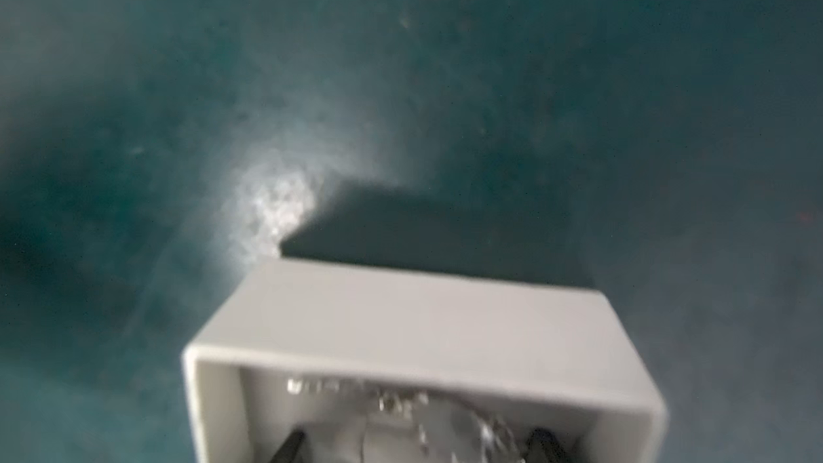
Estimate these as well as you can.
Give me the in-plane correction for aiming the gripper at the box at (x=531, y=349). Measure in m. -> Needs 0.020 m right and 0.034 m up to point at the box.
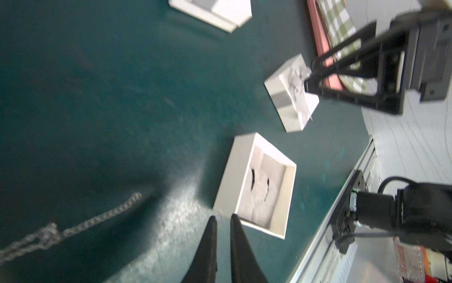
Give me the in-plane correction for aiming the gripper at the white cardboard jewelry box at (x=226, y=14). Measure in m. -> Needs 0.003 m right and 0.117 m up to point at the white cardboard jewelry box at (x=226, y=14).
